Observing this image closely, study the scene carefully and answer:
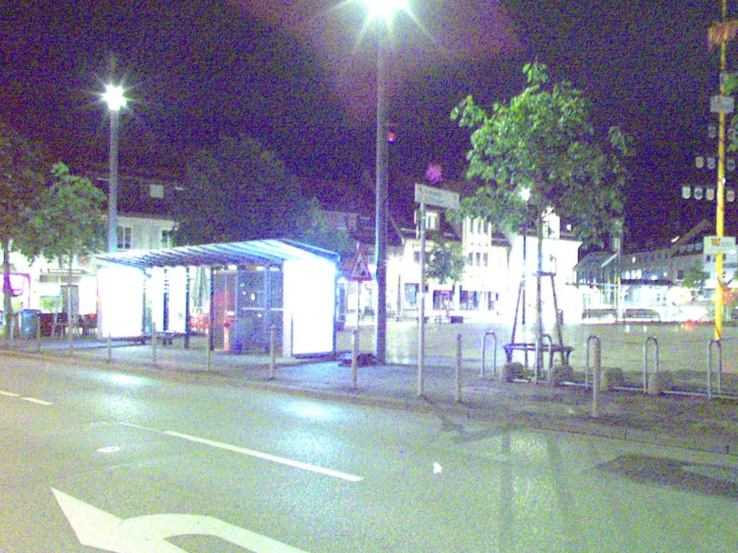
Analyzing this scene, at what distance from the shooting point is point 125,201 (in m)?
41.3

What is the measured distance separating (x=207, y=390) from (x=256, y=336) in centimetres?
550

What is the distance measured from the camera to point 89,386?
11850mm

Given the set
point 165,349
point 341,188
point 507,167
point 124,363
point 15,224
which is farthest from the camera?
point 341,188

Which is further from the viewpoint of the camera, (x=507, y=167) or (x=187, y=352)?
(x=187, y=352)

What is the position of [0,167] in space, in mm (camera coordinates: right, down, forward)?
(-14291, -4118, 26890)

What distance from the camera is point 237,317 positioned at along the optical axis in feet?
58.6

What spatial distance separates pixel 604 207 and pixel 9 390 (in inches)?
402

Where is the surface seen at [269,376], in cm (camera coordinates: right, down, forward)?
(-182, 179, 1255)

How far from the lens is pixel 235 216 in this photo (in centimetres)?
3220

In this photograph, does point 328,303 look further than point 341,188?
No

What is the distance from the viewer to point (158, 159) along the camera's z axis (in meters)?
45.7

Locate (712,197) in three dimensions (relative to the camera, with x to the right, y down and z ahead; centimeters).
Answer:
(1166, -261, 2265)

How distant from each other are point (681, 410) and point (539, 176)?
5.15 meters

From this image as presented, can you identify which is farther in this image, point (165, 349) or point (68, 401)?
point (165, 349)

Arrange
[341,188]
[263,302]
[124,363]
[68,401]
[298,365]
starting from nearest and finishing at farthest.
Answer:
[68,401] → [298,365] → [124,363] → [263,302] → [341,188]

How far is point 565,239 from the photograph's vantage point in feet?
211

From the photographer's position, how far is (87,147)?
43.3 metres

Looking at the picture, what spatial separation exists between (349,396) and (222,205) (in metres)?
25.3

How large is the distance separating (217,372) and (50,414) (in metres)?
4.74

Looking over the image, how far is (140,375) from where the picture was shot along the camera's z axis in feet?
45.0

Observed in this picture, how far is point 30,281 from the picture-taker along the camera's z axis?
124 feet

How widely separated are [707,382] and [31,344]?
20762 mm
